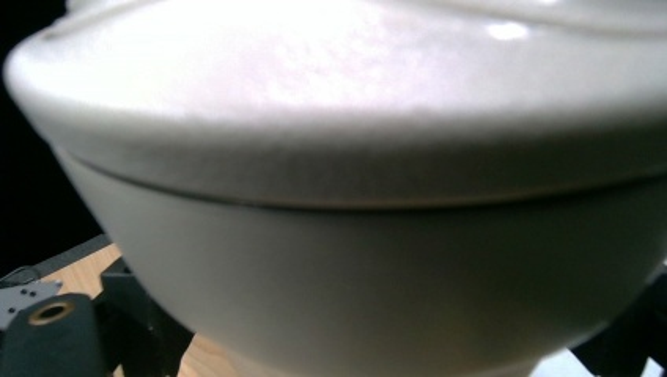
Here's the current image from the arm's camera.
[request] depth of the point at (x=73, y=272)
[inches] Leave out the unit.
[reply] 19.6
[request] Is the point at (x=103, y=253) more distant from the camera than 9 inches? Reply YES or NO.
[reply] YES
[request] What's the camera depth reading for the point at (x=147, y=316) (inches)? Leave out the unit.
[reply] 2.9
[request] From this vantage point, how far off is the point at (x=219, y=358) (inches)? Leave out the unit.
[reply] 15.2
